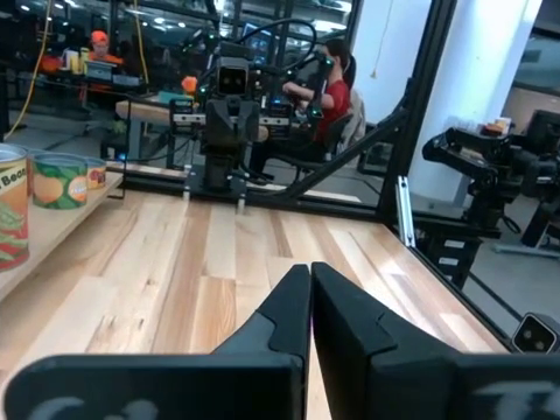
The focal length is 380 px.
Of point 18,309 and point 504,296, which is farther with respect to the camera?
point 504,296

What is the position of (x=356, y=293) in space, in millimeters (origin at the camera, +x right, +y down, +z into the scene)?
(17, 18, 83)

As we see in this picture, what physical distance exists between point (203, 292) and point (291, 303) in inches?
15.00

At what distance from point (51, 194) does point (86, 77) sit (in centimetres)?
312.7

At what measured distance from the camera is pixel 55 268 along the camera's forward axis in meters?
0.426

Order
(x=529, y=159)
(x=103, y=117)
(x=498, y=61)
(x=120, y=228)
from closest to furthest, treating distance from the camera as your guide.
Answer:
(x=120, y=228), (x=529, y=159), (x=498, y=61), (x=103, y=117)

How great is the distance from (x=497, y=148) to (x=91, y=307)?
2.678 feet

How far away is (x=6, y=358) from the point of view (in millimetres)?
296

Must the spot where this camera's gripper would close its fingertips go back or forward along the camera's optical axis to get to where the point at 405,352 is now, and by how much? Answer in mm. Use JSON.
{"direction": "back", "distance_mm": 51}

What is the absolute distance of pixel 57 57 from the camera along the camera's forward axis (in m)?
3.098

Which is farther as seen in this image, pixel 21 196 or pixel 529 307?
pixel 529 307

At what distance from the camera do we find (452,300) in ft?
1.758

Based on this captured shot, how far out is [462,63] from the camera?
3113mm

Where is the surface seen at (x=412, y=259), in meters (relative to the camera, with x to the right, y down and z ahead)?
(0.227, 0.085, 0.652)

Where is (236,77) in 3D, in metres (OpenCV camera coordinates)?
(-0.066, -0.198, 0.566)

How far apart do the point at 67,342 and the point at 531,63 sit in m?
4.534

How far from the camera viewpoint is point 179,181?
2.526 ft

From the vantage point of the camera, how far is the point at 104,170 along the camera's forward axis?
574 millimetres

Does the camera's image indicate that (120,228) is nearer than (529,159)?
Yes

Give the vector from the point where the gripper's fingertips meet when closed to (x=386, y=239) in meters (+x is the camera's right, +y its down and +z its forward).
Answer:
(0.195, 0.037, 0.615)

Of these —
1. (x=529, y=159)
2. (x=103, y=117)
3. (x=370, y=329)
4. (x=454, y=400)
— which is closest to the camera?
(x=454, y=400)

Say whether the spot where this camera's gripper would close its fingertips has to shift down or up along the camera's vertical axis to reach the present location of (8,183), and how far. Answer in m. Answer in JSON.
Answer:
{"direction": "up", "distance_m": 0.042}

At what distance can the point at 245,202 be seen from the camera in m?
0.764

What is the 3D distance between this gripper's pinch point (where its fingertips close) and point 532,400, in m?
0.075

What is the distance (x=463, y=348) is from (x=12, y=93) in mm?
4021

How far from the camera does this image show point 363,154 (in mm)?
857

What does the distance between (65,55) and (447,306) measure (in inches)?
138.47
